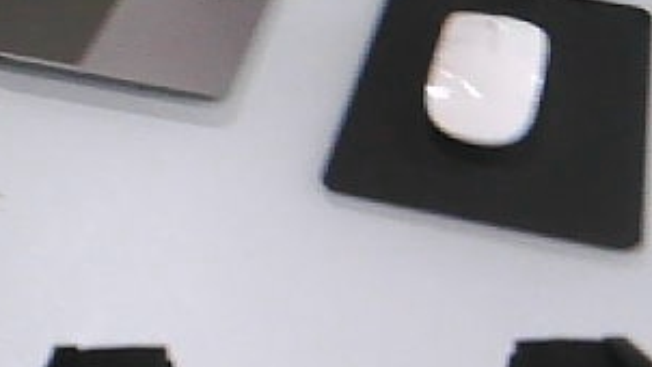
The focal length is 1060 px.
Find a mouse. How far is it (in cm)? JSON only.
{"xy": [489, 63], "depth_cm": 57.7}
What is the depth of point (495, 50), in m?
0.58
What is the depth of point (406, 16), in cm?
63.9
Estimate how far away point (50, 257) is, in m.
0.49
